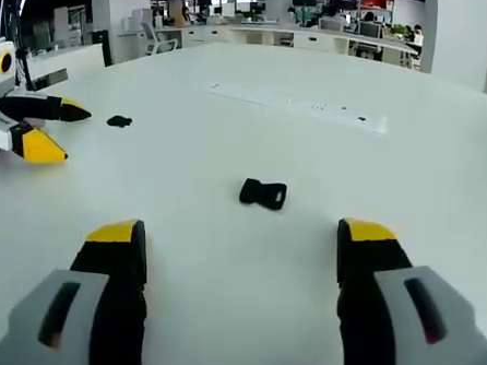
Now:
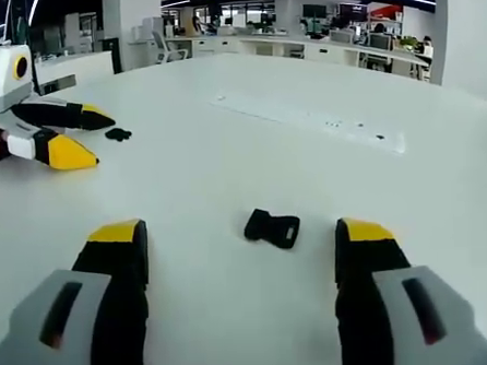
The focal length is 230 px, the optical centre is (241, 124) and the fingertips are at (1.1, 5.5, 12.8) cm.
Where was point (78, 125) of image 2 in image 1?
[56, 117]
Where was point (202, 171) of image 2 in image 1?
[192, 156]
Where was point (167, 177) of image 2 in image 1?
[160, 164]
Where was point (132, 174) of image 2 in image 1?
[127, 163]
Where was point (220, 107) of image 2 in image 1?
[213, 94]
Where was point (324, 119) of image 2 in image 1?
[311, 103]
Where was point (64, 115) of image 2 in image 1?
[43, 108]
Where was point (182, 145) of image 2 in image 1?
[173, 133]
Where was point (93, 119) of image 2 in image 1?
[71, 112]
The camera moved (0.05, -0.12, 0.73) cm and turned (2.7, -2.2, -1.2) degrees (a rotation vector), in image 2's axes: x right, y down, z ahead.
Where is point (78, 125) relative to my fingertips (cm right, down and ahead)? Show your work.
In image 1: (56, 117)
Lens distortion: too large to triangulate
Depth ≈ 23.6 cm
Right of the camera ≈ -20.5 cm
Down from the camera ≈ 0.1 cm
From the fingertips = (right, down, depth) − fingertips = (-20.5, 0.1, 23.6) − (1.1, 5.5, 12.8) = (-21.6, -5.4, 10.8) cm
Is that point where the fingertips would close? no
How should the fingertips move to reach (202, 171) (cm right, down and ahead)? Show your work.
In image 1: (192, 156)
Lens distortion: small
Without the rotation = (192, 156) rotated by (-2.7, 2.2, 1.2) degrees = (200, 166)
Shift in y = 166 − 171 = -5 px, too small to triangulate
Depth ≈ 17.5 cm
Right of the camera = (x − centre x) × depth ÷ focal length = (202 − 241) × 17.5 ÷ 230 = -3.0 cm
Down from the camera = (y − centre y) × depth ÷ focal length = (171 − 124) × 17.5 ÷ 230 = 3.6 cm
From the fingertips = (right, down, depth) − fingertips = (-3.0, 3.6, 17.5) − (1.1, 5.5, 12.8) = (-4.1, -1.9, 4.7) cm
Is that point where the fingertips would close? no
